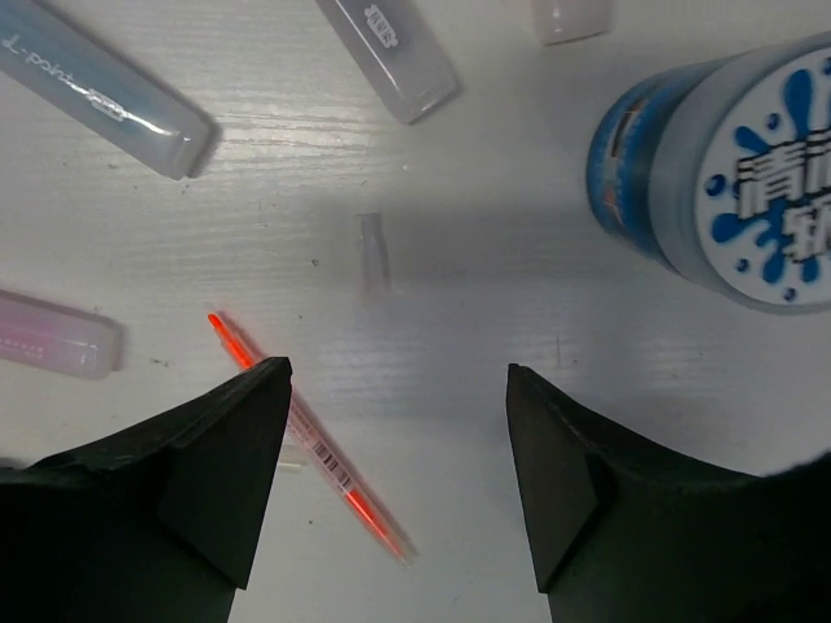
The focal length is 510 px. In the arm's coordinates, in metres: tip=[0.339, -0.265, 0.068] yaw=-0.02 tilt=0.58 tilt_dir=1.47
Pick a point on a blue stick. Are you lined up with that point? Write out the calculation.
Blue stick: at (105, 85)
Spot straight below the gripper: (394, 320)
Gap right in the image ≈ -0.089 m
Gap up in the image ≈ 0.081 m
Image right, in the arm's axes = (cos(yaw), sin(yaw)) = (cos(-0.02), sin(-0.02)) = (1.000, -0.020)
Image up, in the arm's axes = (-sin(yaw), cos(yaw)) = (0.020, 1.000)
Move = gap right * image right + gap up * image up = -0.089 * (1.000, -0.020) + 0.081 * (0.020, 1.000) = (-0.087, 0.083) m
Target = tip + move = (0.339, -0.265) + (-0.087, 0.083) = (0.252, -0.182) m
Distance to move = sqrt((-0.087)^2 + 0.083^2) = 0.120 m
Lined up (within 0.02 m)? 0.120 >= 0.02, so no
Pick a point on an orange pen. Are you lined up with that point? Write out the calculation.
Orange pen: at (300, 430)
Spot straight below the gripper: (394, 320)
Gap right in the image ≈ -0.038 m
Gap up in the image ≈ -0.046 m
Image right, in the arm's axes = (cos(yaw), sin(yaw)) = (cos(-0.02), sin(-0.02)) = (1.000, -0.020)
Image up, in the arm's axes = (-sin(yaw), cos(yaw)) = (0.020, 1.000)
Move = gap right * image right + gap up * image up = -0.038 * (1.000, -0.020) + (-0.046) * (0.020, 1.000) = (-0.039, -0.045) m
Target = tip + move = (0.339, -0.265) + (-0.039, -0.045) = (0.300, -0.310) m
Distance to move = sqrt((-0.039)^2 + (-0.045)^2) = 0.060 m
Lined up (within 0.02 m)? 0.060 >= 0.02, so no
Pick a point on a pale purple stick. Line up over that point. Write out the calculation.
Pale purple stick: at (52, 331)
Spot straight below the gripper: (394, 320)
Gap right in the image ≈ -0.127 m
Gap up in the image ≈ -0.002 m
Image right, in the arm's axes = (cos(yaw), sin(yaw)) = (cos(-0.02), sin(-0.02)) = (1.000, -0.020)
Image up, in the arm's axes = (-sin(yaw), cos(yaw)) = (0.020, 1.000)
Move = gap right * image right + gap up * image up = -0.127 * (1.000, -0.020) + (-0.002) * (0.020, 1.000) = (-0.127, 0.001) m
Target = tip + move = (0.339, -0.265) + (-0.127, 0.001) = (0.212, -0.264) m
Distance to move = sqrt((-0.127)^2 + 0.001^2) = 0.127 m
Lined up before moving (within 0.02 m)? 0.127 >= 0.02, so no
